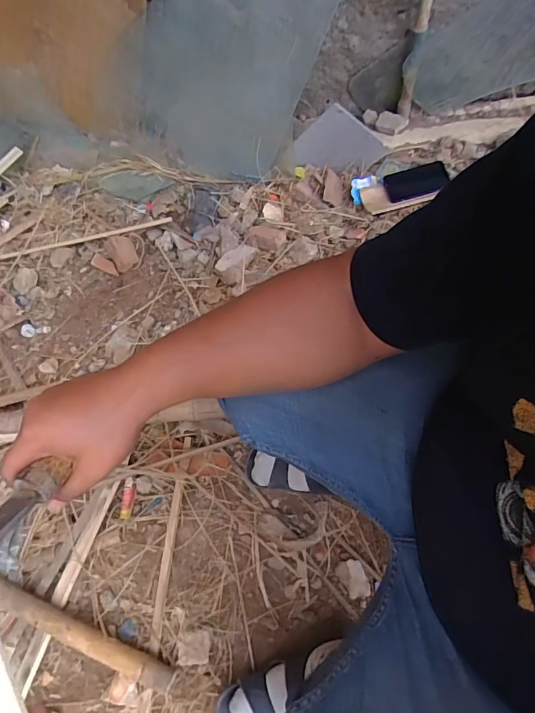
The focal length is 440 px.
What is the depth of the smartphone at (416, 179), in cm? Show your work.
Edges: (385, 190), (448, 174)
True span parallel to the image plane ≈ 15.2 cm
Span in pixels = √((448 − 385)² + (190 − 174)²) = 65 px
Depth = focal length × true span / span in pixels = 440 × 15.2 / 65 = 102.9 cm
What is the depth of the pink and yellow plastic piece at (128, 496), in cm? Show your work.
Edges: (131, 477), (124, 519)
True span parallel to the image plane ≈ 7.8 cm
Span in pixels = √((131 − 124)² + (519 − 477)²) = 43 px
Depth = focal length × true span / span in pixels = 440 × 7.8 / 43 = 79.8 cm
